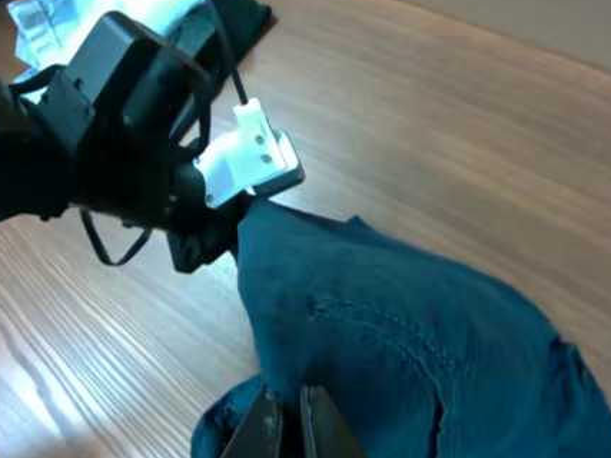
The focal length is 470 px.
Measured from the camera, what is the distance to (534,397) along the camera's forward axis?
15.02 inches

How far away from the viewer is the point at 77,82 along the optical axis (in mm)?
266

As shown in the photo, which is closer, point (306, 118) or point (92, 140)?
point (92, 140)

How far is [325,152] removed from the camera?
535mm

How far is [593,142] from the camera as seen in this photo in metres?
0.469

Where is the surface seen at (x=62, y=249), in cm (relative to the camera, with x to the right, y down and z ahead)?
(-30.5, 2.6, 57.7)

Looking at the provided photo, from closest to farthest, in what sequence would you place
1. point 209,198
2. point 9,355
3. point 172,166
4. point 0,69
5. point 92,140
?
point 92,140 → point 172,166 → point 209,198 → point 9,355 → point 0,69

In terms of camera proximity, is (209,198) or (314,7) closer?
(209,198)

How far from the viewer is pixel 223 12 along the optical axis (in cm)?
62.5

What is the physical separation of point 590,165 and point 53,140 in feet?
1.546

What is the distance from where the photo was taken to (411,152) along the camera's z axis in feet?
1.675

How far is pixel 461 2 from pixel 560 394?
0.444 m

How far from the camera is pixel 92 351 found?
0.520m

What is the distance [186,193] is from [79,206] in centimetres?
7.8

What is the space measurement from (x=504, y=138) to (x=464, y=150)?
0.141ft

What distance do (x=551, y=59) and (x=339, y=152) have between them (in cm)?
25.1

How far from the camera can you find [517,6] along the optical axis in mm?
534

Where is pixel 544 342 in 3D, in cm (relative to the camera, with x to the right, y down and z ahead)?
(20.8, 9.9, 40.3)

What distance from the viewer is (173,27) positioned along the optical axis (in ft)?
1.804

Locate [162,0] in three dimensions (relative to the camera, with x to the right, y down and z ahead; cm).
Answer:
(-17.3, -27.6, 56.0)

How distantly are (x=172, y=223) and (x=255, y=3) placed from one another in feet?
1.310

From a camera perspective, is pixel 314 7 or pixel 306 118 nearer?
pixel 306 118

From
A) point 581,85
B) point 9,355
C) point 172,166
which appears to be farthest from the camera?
point 9,355
